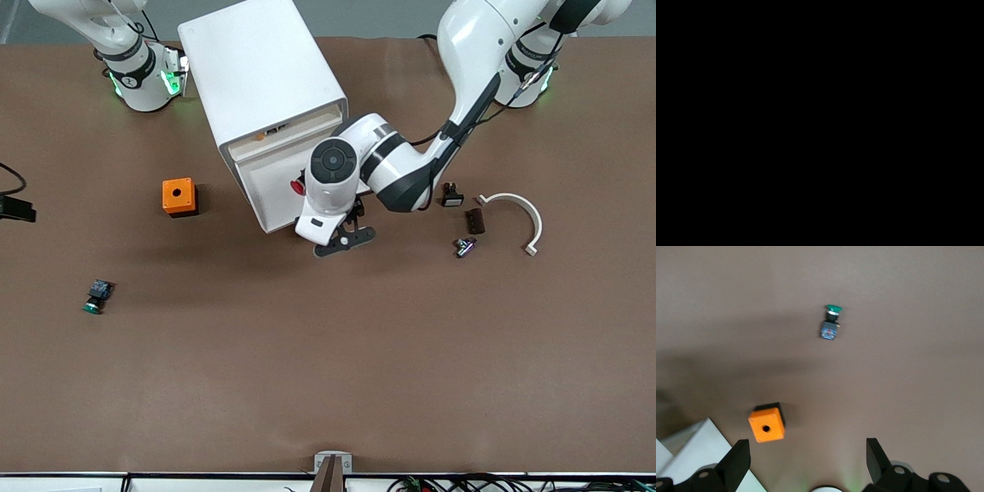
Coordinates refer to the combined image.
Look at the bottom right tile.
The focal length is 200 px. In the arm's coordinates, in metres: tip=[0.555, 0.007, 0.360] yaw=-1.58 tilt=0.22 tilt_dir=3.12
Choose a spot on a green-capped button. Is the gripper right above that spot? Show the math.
Green-capped button: pixel (831, 323)
Where the gripper would land: (815, 346)
Offset right in the picture ~ 0.038 m
Offset up in the picture ~ 0.060 m
Picture right, in the arm's axes = (cos(yaw), sin(yaw)) = (cos(-1.58), sin(-1.58)) = (-0.009, -1.000)
Picture up, in the arm's axes = (-sin(yaw), cos(yaw)) = (1.000, -0.009)
Move = offset right * picture right + offset up * picture up = 0.038 * (-0.009, -1.000) + 0.060 * (1.000, -0.009) = (0.060, -0.039) m
New position = tip + move = (0.555, 0.007) + (0.060, -0.039) = (0.615, -0.032) m
Distance to move = sqrt(0.060**2 + (-0.039)**2) = 0.072 m
Lined up (within 0.02 m)? 0.072 >= 0.02, so no
